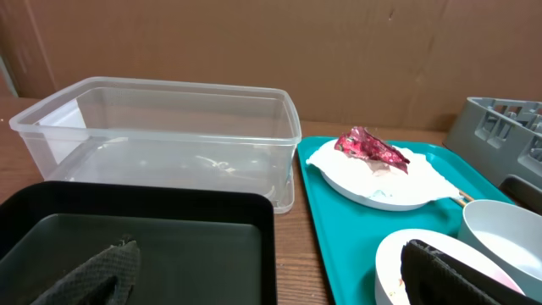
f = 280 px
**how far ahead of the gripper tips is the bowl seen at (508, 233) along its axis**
about 18.3 centimetres

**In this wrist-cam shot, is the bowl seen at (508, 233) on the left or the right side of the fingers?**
right

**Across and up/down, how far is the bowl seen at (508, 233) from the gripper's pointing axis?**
28.6 centimetres right, then 16.0 centimetres down

